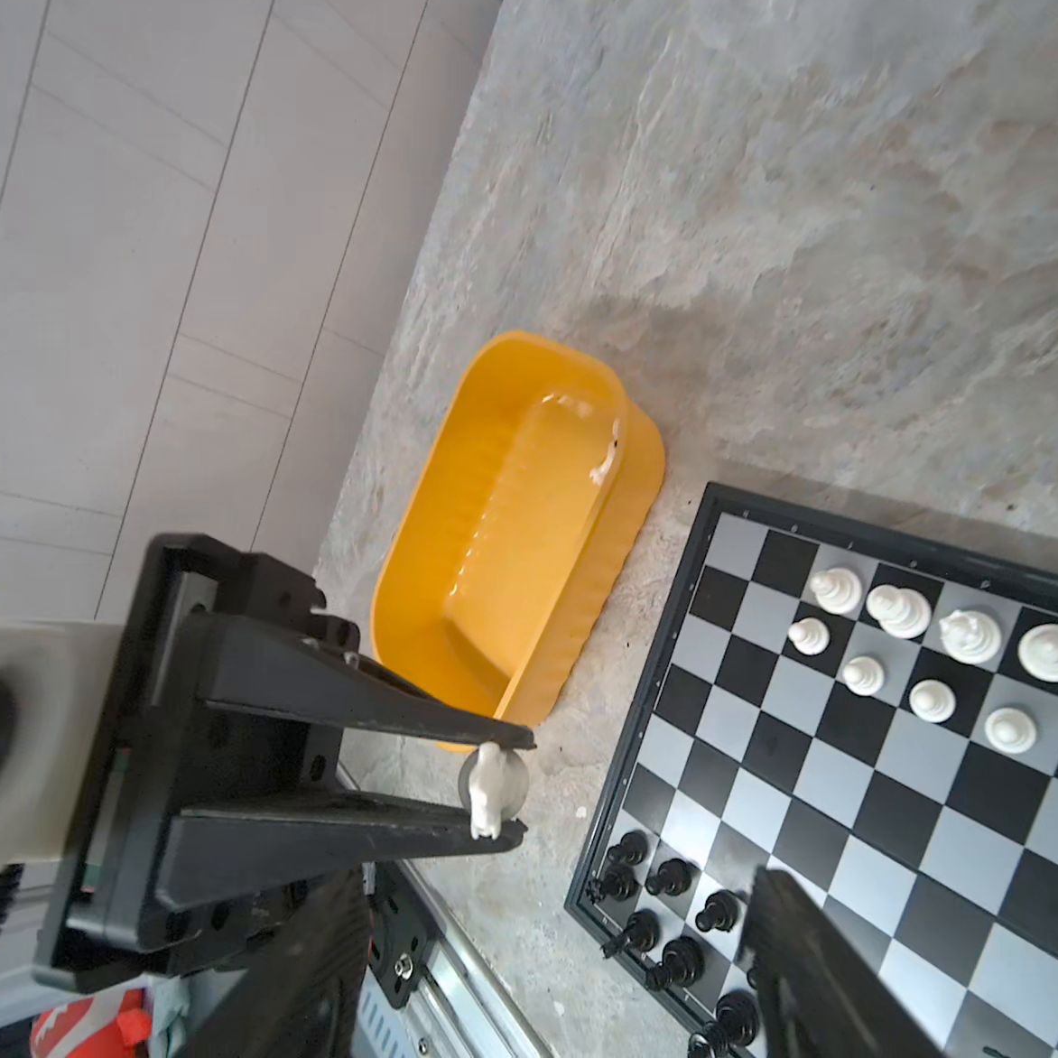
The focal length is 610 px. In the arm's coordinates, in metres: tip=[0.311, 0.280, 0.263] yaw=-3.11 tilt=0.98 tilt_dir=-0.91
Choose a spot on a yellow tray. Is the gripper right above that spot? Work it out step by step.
Yellow tray: at (412, 585)
Going straight down, the gripper lands at: (895, 799)
Offset right in the picture ~ -0.319 m
Offset up in the picture ~ 0.133 m
Picture right, in the arm's axes = (cos(yaw), sin(yaw)) = (cos(-3.11), sin(-3.11)) = (-1.000, -0.032)
Picture up, in the arm's axes = (-sin(yaw), cos(yaw)) = (0.032, -1.000)
Move = offset right * picture right + offset up * picture up = -0.319 * (-1.000, -0.032) + 0.133 * (0.032, -1.000) = (0.323, -0.123) m
Target = tip + move = (0.311, 0.280) + (0.323, -0.123) = (0.634, 0.157) m
Length of the move = sqrt(0.323**2 + (-0.123)**2) = 0.346 m
Lined up (within 0.02 m)? 0.346 >= 0.02, so no
